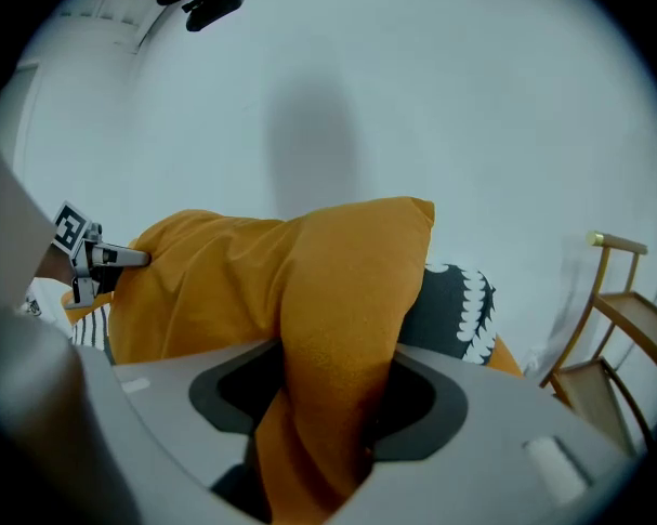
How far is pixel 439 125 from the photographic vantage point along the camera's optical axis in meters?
0.195

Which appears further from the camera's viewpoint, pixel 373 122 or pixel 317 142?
pixel 317 142

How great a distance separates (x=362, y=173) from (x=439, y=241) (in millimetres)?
189

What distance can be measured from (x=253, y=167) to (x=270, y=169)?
50 millimetres

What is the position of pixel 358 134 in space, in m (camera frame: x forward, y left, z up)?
(0.247, -0.055, 0.230)

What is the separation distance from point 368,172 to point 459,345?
0.343 meters

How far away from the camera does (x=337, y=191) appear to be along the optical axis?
295 millimetres

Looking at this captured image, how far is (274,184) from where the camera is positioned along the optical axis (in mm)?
331

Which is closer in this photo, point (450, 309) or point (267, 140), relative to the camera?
point (450, 309)

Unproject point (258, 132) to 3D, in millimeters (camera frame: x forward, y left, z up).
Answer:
(299, 162, 298)

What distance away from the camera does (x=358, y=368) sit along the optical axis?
0.209ft

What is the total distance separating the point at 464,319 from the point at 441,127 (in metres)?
0.330

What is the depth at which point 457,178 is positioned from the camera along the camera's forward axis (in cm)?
21.8

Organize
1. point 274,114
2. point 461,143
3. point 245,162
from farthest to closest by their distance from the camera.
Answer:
point 245,162
point 274,114
point 461,143

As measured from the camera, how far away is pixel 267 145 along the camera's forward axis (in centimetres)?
30.4

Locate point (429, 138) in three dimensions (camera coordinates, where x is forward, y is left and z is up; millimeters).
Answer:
(211, -172, 211)

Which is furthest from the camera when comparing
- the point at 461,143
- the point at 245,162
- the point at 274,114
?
the point at 245,162

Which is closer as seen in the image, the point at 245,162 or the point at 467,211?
the point at 467,211

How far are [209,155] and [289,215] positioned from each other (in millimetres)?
336

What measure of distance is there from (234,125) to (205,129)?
0.473 ft

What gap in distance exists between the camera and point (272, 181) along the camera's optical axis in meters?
0.330

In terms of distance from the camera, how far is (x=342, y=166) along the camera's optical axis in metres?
0.276

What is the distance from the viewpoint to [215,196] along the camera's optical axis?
15.65 inches
